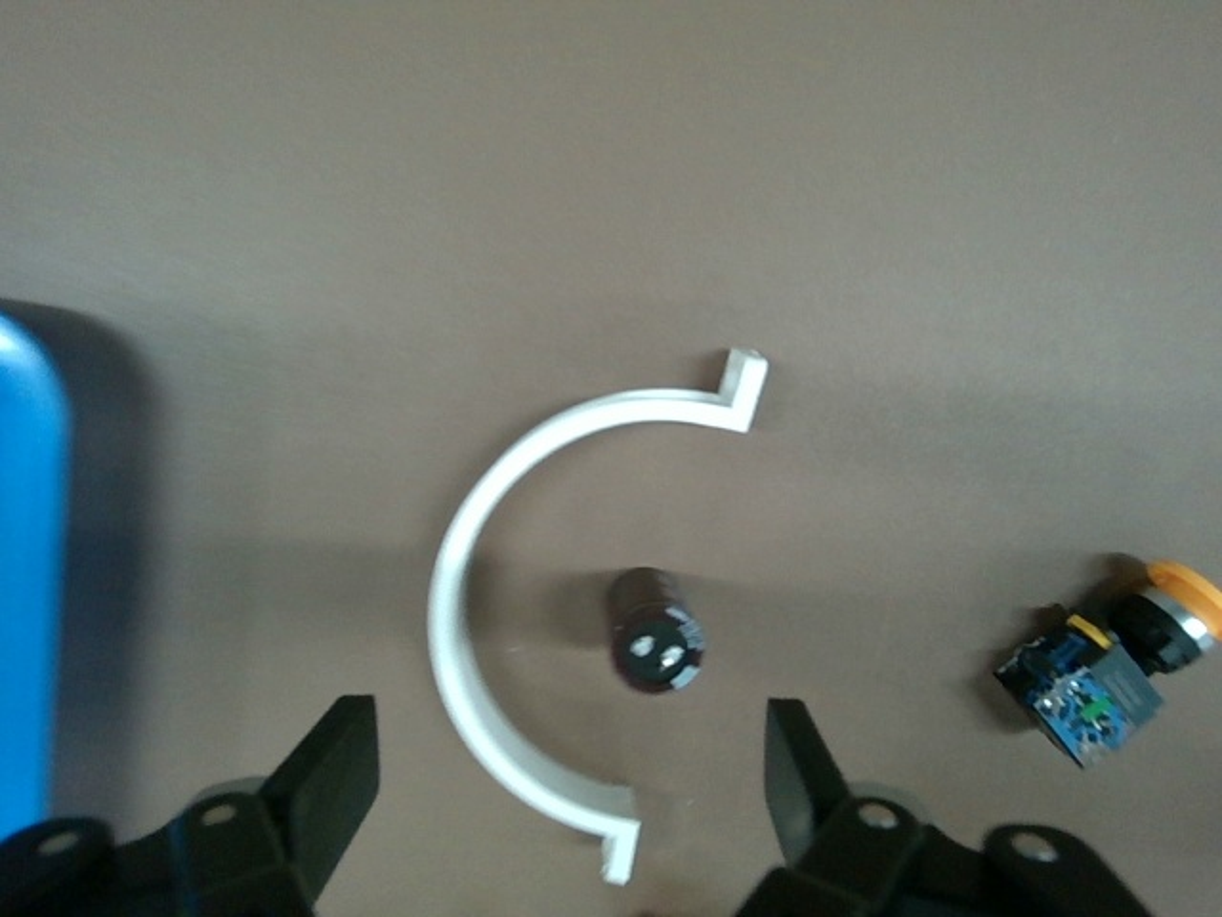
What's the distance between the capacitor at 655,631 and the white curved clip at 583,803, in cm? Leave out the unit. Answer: 8.4
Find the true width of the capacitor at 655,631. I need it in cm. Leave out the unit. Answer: 2.8
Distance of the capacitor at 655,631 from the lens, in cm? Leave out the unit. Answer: 22.9
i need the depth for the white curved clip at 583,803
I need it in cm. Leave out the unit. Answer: 26.7
